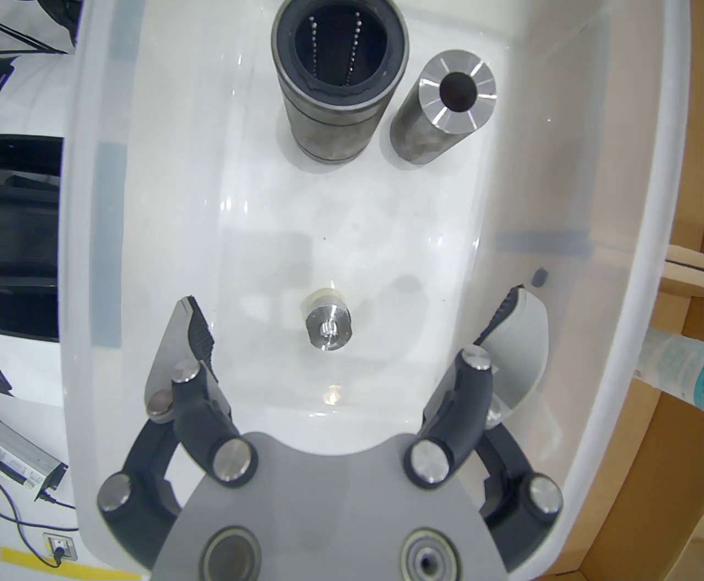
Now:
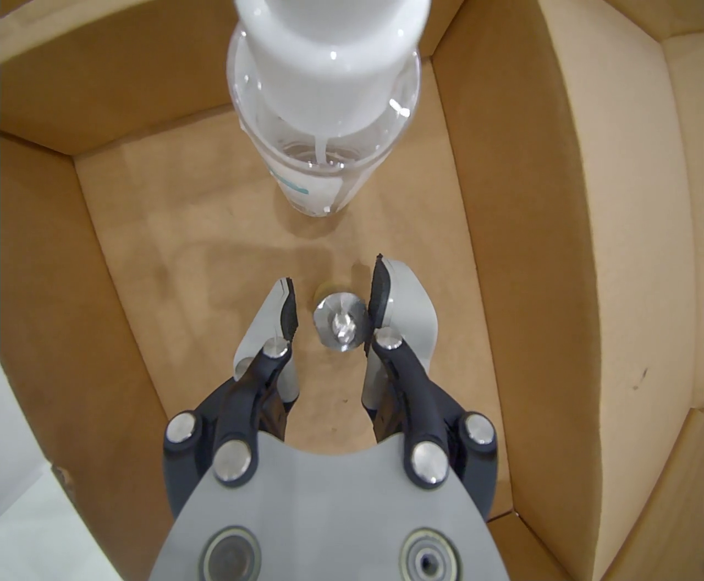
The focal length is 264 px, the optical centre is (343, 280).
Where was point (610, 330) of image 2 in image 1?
out of view
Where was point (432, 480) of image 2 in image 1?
on the gripper
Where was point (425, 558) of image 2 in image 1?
on the gripper
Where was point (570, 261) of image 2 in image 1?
out of view
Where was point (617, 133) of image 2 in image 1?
out of view
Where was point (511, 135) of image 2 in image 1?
out of view
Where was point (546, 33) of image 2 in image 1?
out of view
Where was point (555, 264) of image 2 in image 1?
out of view
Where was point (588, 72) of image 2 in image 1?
out of view
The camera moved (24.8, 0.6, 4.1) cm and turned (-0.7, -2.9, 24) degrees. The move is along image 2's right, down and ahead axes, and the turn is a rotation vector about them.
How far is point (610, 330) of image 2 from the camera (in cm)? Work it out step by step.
Same point in image 1: out of view, so can't triangulate
Depth by eye ≈ 9.9 cm
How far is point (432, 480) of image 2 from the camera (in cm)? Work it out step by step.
Same point in image 1: it moves with the camera, so can't triangulate
Depth by eye ≈ 5.2 cm
